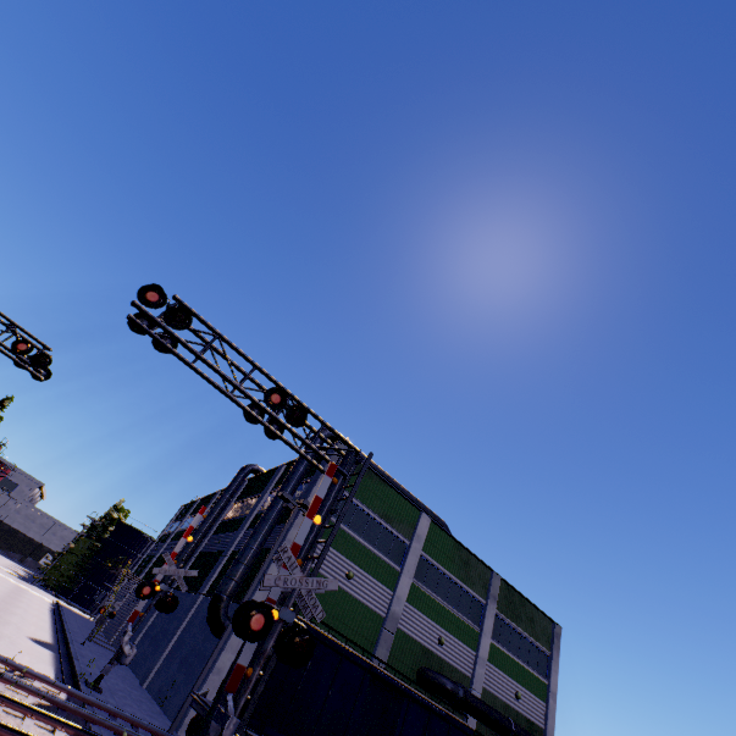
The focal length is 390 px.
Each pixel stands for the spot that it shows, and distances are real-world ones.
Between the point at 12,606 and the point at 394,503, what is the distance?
26777 mm

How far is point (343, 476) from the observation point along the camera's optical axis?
40.4 feet

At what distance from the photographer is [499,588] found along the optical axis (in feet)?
95.0

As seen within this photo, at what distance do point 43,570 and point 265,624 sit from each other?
225 feet

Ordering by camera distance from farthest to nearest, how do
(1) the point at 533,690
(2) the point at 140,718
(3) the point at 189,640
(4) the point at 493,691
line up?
1. (1) the point at 533,690
2. (4) the point at 493,691
3. (3) the point at 189,640
4. (2) the point at 140,718

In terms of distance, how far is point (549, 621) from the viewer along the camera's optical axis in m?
30.9

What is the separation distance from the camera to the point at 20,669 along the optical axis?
1224 cm

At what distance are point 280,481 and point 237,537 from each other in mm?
4645

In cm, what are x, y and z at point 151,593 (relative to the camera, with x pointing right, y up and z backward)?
(-948, -1008, -1704)

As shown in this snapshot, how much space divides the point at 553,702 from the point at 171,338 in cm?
3581

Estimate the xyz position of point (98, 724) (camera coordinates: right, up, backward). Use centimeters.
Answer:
(-785, -1048, -1123)

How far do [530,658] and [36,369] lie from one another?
117ft

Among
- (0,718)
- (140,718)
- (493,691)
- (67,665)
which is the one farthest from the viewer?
(493,691)

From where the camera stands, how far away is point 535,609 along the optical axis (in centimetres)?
3042

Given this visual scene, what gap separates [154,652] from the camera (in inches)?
942

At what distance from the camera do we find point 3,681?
10599mm

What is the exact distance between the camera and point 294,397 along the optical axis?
12058mm

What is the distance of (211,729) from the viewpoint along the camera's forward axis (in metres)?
7.56

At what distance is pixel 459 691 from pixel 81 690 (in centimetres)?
1889

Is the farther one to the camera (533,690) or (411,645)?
(533,690)

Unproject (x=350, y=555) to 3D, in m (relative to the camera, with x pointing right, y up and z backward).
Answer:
(-1.01, -11.33, -22.83)

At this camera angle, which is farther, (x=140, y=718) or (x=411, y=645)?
(x=411, y=645)

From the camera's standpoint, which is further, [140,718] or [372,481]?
[372,481]
